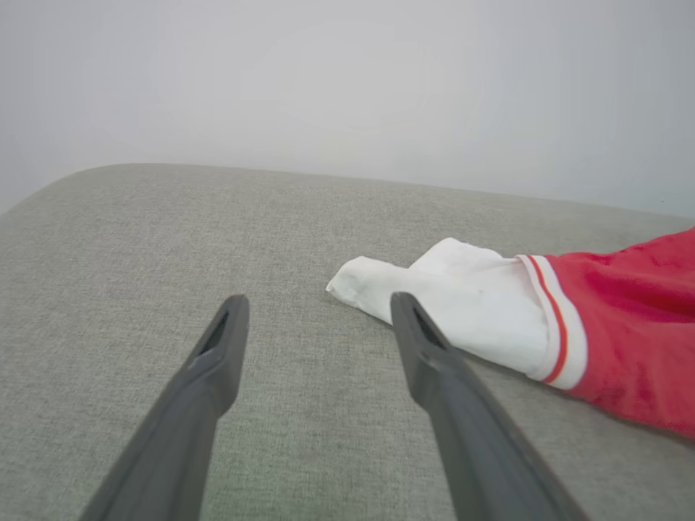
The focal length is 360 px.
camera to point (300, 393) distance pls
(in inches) 7.1 inches from the camera.
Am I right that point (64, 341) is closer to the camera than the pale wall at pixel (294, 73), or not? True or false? true
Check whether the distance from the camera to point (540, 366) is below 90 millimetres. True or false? false
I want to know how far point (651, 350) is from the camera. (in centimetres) About 18.0 centimetres from the camera.
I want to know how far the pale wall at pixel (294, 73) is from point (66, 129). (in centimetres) The distance is about 34.9 centimetres.
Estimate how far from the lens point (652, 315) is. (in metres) Close to 0.231 metres.
